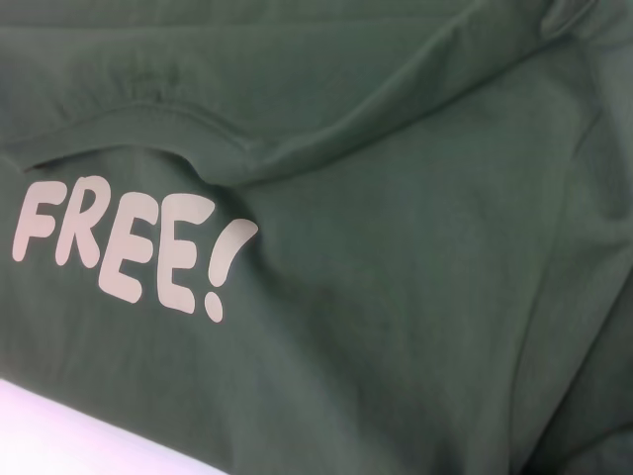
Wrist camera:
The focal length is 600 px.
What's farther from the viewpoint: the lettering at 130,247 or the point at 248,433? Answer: lettering at 130,247
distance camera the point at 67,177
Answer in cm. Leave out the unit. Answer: 34.1
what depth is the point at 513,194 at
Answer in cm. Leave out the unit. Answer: 21.8
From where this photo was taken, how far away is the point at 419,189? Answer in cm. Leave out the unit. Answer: 23.5
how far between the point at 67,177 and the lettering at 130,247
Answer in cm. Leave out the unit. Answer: 6.9
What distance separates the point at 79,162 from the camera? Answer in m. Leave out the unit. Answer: 0.339
